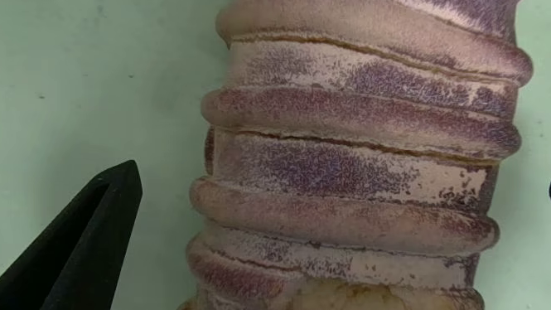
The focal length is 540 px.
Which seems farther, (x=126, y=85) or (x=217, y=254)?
(x=126, y=85)

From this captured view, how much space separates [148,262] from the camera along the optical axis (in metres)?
0.139

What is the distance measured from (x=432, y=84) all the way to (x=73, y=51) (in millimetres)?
89

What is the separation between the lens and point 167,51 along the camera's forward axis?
139 millimetres

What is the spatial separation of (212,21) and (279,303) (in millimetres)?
74

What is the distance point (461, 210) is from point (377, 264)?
0.074 ft

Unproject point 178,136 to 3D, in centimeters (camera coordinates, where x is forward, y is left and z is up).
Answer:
(13.9, 2.5, 0.4)

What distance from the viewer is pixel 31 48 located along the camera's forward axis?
13.9cm

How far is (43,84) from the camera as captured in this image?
0.456 ft

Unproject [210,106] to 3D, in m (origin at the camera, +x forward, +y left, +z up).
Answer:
(0.119, 0.014, 0.010)

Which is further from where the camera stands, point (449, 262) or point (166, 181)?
point (166, 181)

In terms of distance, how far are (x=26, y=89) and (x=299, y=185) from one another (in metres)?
0.078

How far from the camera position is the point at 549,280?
0.140 meters

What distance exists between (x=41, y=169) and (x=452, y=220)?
0.331 feet

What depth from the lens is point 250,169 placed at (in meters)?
0.111

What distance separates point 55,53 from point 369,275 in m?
0.095

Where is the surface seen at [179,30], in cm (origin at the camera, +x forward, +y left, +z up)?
(13.9, 2.4, 3.1)

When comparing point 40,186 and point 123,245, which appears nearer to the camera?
point 123,245

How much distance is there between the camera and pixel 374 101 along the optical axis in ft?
0.331

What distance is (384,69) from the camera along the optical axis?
10.5 cm

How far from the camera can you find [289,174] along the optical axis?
107mm
